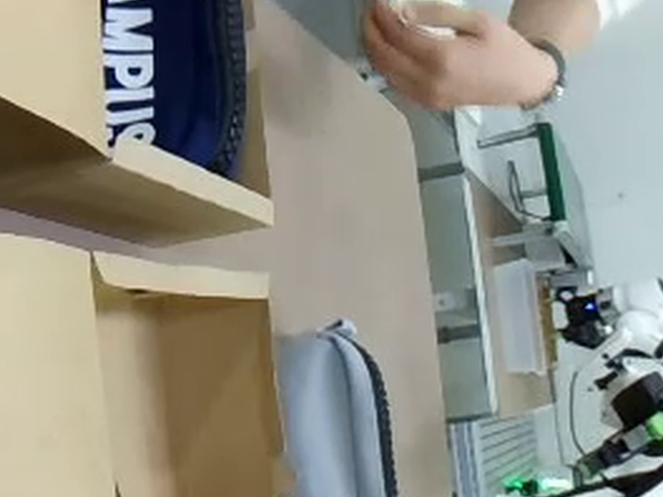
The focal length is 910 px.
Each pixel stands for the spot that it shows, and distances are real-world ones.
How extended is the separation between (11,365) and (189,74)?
0.876ft

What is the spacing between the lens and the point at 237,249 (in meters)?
0.698

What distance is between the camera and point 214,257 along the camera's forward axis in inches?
26.25

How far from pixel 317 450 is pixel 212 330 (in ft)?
0.510

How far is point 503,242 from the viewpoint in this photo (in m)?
2.145

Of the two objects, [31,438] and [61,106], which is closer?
[31,438]

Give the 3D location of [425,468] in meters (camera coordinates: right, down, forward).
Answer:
(0.117, 0.266, 1.085)

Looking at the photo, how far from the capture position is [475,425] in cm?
208.7

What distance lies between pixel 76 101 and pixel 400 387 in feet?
2.346

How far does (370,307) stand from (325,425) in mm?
307

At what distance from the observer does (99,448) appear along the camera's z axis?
356mm

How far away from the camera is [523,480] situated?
2.301 metres

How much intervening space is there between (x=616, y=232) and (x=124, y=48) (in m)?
3.271

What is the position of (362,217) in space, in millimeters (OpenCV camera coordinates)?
(35, -35, 997)

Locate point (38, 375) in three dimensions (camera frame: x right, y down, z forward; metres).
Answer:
(-0.110, 0.047, 0.328)

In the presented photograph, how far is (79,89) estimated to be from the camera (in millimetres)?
381

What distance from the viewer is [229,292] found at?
0.488 metres

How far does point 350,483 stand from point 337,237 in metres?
0.301

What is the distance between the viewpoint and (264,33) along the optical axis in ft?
2.696
